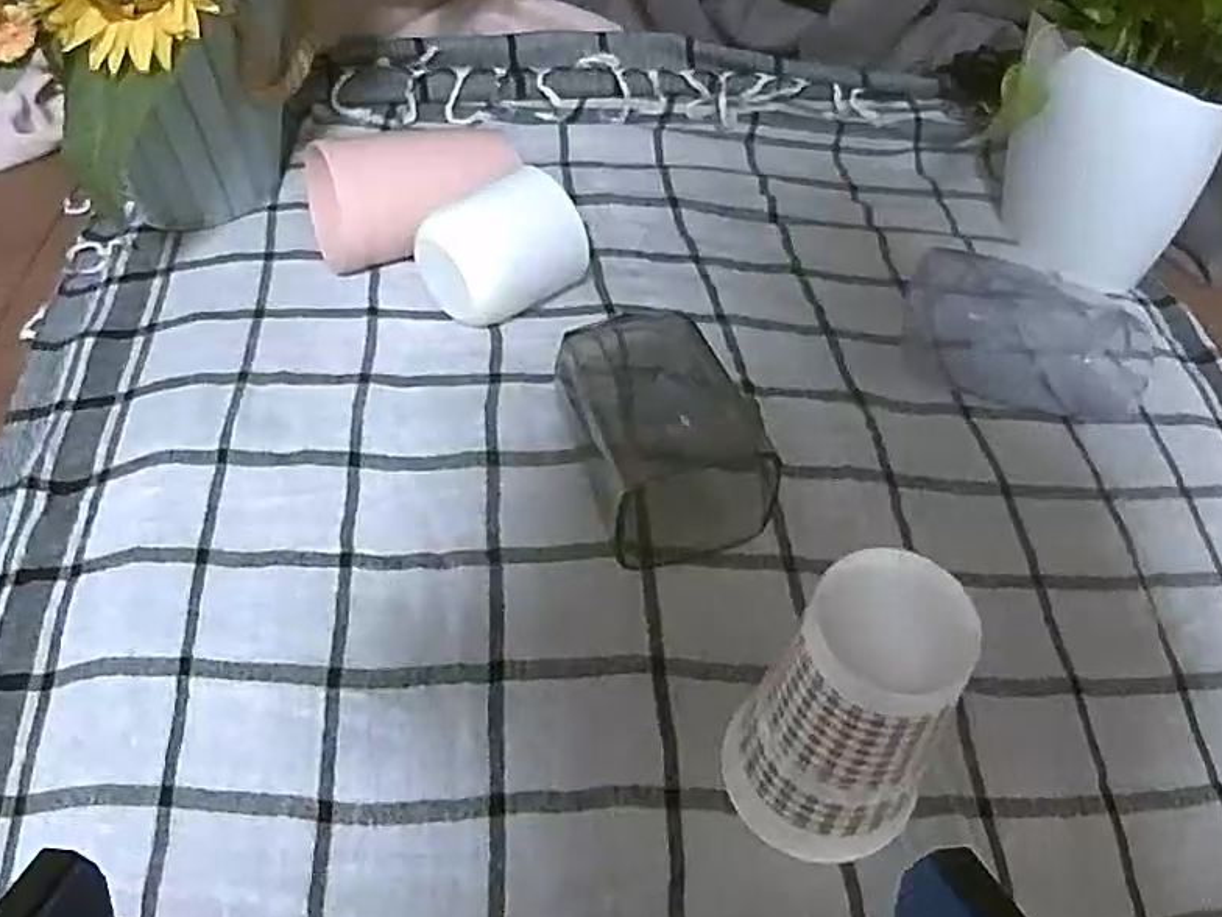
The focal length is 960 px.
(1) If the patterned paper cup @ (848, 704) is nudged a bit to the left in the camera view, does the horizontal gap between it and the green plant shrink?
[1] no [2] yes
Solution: [1] no
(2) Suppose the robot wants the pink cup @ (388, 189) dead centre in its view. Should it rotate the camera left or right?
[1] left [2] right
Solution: [1] left
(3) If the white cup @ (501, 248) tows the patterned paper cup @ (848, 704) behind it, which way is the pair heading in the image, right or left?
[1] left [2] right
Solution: [1] left
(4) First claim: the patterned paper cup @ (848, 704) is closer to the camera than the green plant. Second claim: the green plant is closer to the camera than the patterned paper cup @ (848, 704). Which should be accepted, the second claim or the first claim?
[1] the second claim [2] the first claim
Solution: [2] the first claim
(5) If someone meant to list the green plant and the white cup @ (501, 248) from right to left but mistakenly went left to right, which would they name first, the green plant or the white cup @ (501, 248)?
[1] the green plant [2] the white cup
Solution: [2] the white cup
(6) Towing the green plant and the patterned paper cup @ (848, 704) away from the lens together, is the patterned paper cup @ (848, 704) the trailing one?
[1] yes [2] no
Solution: [1] yes
